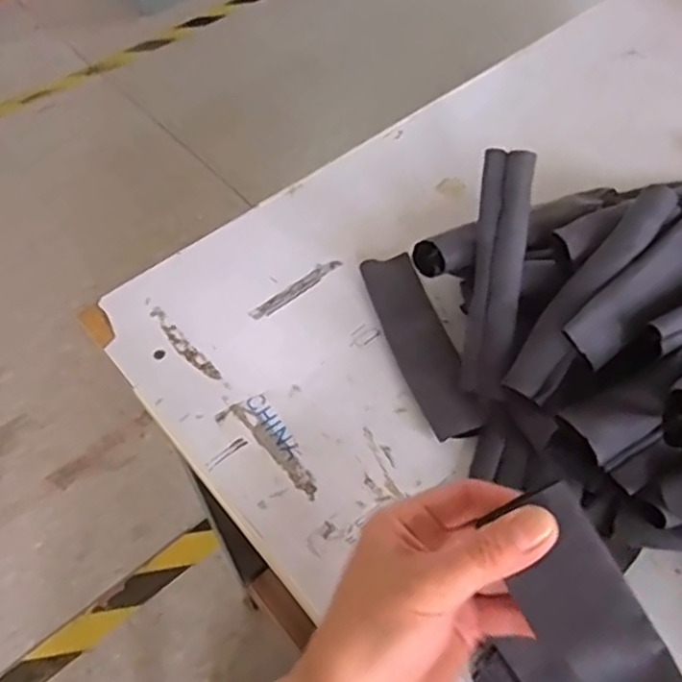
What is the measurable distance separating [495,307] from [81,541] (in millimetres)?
1016

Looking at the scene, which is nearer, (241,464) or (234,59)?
(241,464)

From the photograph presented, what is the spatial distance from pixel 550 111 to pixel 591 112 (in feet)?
0.124

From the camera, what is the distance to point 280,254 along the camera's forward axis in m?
0.527

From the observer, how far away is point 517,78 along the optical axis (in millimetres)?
627

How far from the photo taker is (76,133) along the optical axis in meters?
1.975

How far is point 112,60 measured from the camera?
2.099 meters

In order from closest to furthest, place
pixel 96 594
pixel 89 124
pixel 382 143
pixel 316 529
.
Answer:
pixel 316 529 < pixel 382 143 < pixel 96 594 < pixel 89 124

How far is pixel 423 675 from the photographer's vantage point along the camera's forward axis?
290 millimetres

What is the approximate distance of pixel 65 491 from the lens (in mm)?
1249

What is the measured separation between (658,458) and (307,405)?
0.698 ft

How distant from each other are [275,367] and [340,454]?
0.080 metres

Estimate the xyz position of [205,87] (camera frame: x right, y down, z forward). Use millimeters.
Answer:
(-402, -749, 2034)

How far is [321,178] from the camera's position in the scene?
573mm

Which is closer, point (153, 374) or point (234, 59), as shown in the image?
point (153, 374)

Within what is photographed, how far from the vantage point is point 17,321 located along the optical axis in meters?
1.494

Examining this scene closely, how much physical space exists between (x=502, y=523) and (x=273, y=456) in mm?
183

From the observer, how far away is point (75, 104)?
1.964 m

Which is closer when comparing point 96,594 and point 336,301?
point 336,301

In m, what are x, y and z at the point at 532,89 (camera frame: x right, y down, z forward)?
(0.174, -0.227, 0.622)

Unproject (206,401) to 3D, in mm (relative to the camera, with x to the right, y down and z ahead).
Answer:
(-90, 40, 459)

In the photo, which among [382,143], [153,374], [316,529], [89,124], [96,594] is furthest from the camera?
[89,124]

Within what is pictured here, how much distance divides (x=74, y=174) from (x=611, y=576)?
6.606 ft
